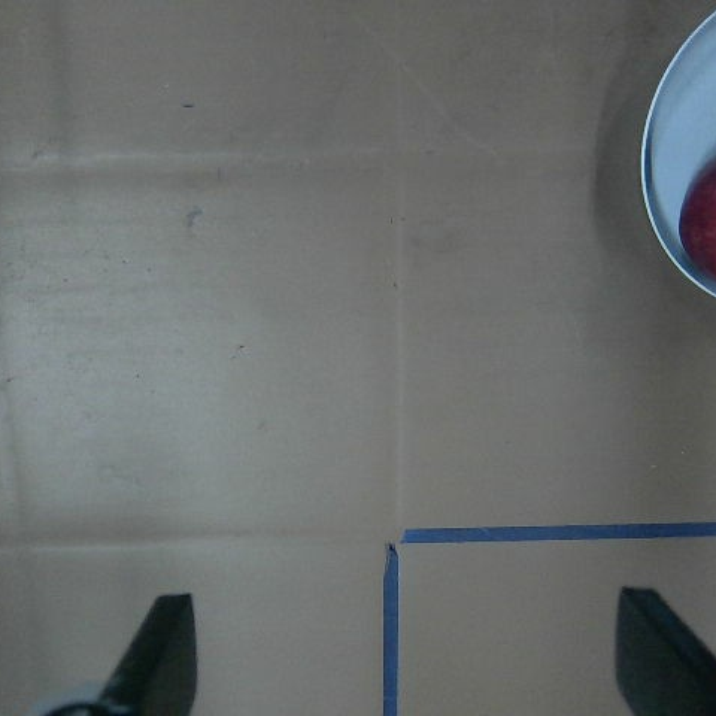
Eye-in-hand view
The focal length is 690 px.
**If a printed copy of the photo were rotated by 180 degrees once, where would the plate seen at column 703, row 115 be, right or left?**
left

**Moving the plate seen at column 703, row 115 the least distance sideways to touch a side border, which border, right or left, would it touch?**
right

